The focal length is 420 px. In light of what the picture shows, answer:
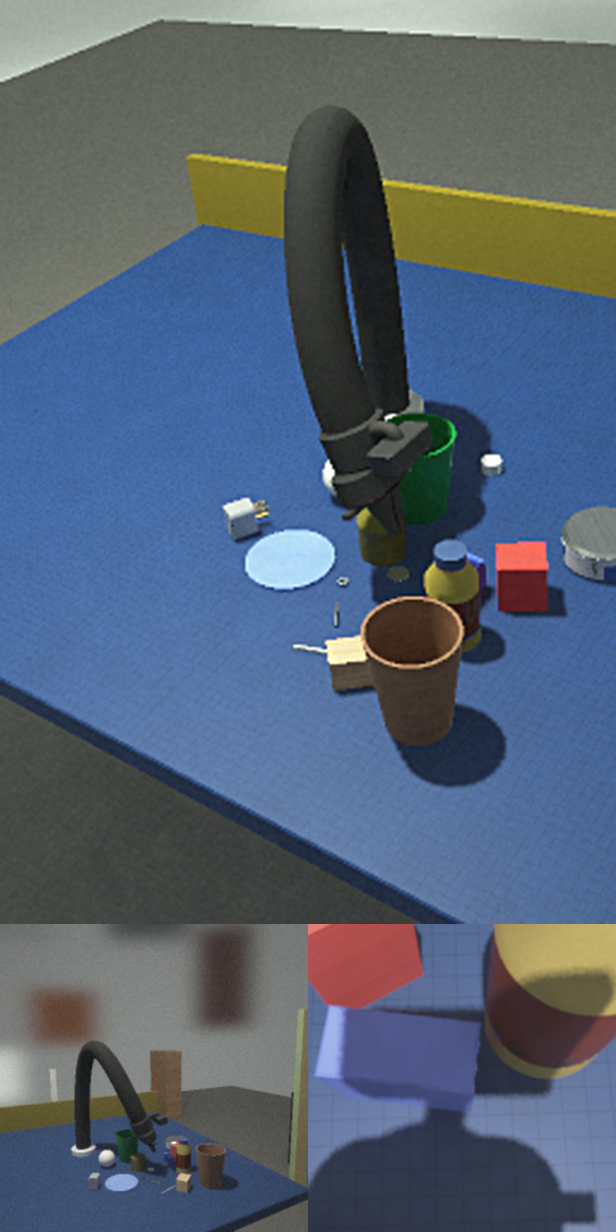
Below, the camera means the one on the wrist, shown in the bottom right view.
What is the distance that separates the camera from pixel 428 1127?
6.35 inches

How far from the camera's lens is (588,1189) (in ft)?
0.508

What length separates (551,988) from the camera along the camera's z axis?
98 mm

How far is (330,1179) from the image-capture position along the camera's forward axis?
157 mm

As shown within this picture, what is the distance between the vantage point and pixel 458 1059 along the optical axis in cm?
13.2

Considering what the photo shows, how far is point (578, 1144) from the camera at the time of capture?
15.9cm
